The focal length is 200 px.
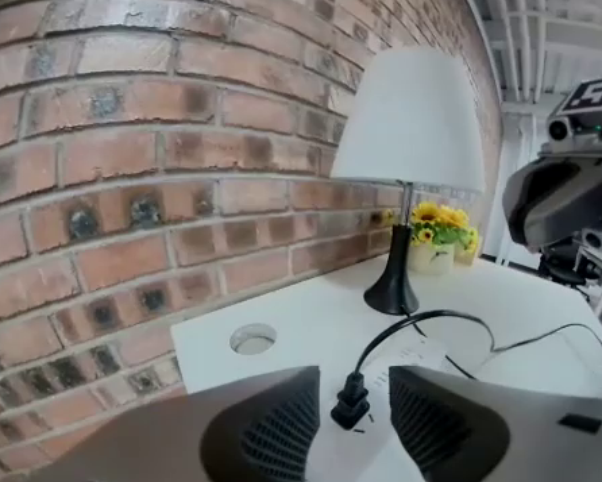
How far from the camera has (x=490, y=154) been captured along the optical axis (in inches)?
60.19

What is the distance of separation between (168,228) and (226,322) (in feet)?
0.470

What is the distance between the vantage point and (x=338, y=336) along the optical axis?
0.237 m

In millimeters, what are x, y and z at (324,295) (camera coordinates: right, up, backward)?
(39, -93, -340)

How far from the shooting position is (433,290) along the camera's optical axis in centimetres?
32.7

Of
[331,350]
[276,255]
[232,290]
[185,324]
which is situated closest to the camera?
[331,350]

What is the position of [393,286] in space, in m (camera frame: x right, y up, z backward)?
(0.142, -0.070, -0.287)

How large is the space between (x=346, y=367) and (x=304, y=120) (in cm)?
36.3

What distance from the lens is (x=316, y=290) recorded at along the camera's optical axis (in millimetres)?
356

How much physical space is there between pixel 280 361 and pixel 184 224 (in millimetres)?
204

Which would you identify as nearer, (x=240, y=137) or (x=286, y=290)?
(x=240, y=137)

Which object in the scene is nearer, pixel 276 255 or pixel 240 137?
pixel 240 137

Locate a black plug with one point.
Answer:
(348, 405)

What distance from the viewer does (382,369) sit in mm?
146

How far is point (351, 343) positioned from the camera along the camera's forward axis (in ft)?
0.729

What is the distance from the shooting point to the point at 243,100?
26.1cm

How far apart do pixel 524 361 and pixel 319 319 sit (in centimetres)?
29.4

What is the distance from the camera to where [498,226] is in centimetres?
227.0
